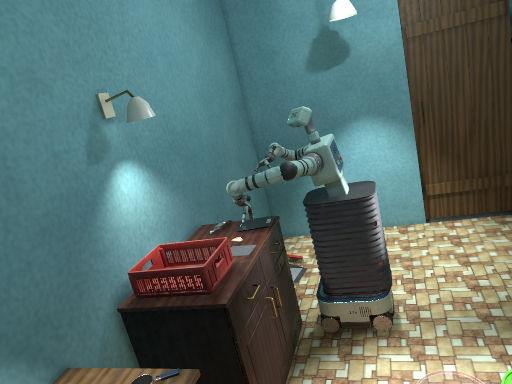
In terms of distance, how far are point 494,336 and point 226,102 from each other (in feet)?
8.30

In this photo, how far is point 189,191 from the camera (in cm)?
264.1

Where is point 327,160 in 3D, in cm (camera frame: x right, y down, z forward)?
(39.5, -17.4, 223.4)

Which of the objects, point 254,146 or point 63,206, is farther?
point 254,146

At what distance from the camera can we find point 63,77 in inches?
68.40

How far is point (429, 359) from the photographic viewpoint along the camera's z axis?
7.080 feet

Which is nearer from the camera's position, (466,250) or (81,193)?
(81,193)

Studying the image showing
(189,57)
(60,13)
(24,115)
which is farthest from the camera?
(189,57)

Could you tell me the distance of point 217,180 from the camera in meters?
3.07

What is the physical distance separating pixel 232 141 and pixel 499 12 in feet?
7.62

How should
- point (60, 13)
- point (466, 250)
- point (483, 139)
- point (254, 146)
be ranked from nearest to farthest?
point (60, 13)
point (466, 250)
point (483, 139)
point (254, 146)

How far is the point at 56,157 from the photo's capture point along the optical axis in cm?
164.2

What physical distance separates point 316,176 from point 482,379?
1.29m

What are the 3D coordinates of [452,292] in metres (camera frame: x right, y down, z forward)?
(1.296, 0.663, 2.667)

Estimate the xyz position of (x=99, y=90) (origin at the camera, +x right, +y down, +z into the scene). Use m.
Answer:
(-0.753, -0.488, 1.945)

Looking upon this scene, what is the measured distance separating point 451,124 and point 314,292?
188.7 centimetres

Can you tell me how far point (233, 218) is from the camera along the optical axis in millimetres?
3262

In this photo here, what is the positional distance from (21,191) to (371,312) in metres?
1.95

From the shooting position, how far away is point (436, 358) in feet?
7.07

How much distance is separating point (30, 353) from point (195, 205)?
141.6 centimetres

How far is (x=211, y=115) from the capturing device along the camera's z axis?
313.1 centimetres

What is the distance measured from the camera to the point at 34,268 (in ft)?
4.84

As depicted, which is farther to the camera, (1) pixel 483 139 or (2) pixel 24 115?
(1) pixel 483 139
